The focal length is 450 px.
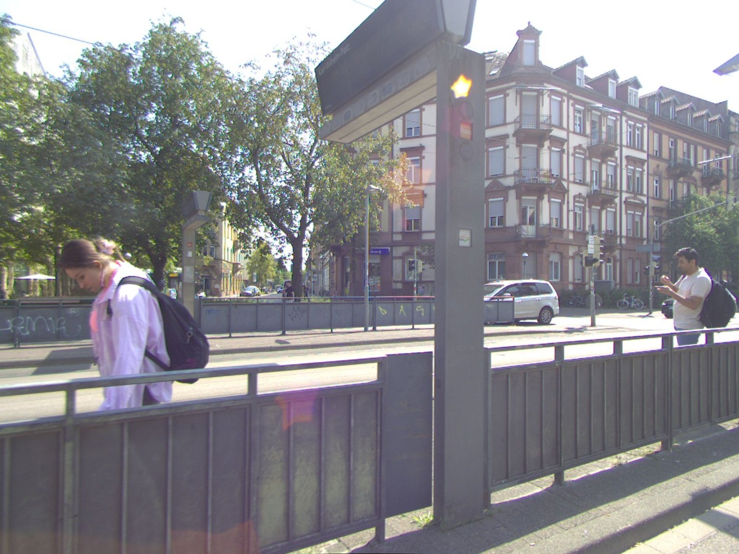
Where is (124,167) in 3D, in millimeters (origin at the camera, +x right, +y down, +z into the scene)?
(-9749, -4169, 18173)

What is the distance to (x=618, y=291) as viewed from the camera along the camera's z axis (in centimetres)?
3187

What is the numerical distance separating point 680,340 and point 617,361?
12.8 ft

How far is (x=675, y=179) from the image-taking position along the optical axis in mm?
42272

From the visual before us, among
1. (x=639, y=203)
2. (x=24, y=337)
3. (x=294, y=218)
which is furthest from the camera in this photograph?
(x=639, y=203)

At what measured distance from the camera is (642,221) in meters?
39.2

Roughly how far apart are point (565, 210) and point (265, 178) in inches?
929

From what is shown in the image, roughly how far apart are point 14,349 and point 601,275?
34907 mm

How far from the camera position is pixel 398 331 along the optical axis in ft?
40.6

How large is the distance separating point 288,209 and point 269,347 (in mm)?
10687

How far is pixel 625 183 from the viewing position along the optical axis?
3857 centimetres

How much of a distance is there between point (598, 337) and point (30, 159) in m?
19.6

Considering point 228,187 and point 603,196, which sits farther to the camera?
point 603,196

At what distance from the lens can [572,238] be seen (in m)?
34.2

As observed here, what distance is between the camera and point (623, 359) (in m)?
9.11

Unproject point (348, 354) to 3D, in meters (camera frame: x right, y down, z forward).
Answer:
(-0.42, 1.54, 9.32)

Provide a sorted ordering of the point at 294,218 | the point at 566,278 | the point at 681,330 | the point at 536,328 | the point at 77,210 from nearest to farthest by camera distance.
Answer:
the point at 681,330
the point at 536,328
the point at 77,210
the point at 294,218
the point at 566,278

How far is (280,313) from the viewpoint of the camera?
12.2m

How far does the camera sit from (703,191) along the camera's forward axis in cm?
4522

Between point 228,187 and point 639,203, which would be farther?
point 639,203

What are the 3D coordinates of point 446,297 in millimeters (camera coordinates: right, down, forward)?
(440, 111, 2589)

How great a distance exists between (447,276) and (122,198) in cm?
1761

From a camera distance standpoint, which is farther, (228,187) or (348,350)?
(228,187)
